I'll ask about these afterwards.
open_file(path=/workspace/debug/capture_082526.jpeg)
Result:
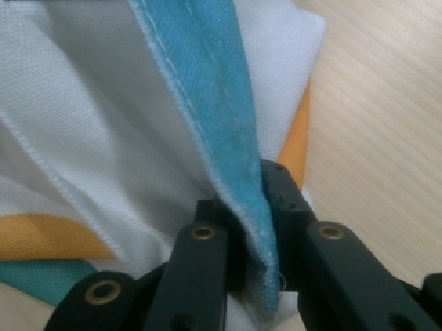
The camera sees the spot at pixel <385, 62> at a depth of 6.5 inches.
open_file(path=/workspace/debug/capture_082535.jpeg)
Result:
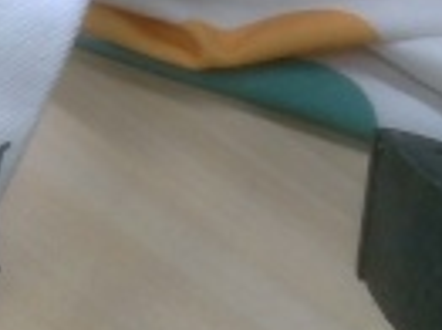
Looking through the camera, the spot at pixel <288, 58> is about 7.4 inches away.
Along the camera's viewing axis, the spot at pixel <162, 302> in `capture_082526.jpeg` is 2.0 inches out.
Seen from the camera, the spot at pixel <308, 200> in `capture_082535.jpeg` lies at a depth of 7.2 inches.
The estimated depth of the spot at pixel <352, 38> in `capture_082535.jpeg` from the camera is 7.1 inches.
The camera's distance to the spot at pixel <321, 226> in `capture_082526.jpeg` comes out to 2.8 inches.
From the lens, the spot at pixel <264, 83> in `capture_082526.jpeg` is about 5.2 inches away.
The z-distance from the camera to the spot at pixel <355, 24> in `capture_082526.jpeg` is 7.0 inches.
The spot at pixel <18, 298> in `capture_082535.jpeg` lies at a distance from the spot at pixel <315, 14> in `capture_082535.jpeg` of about 3.8 inches.
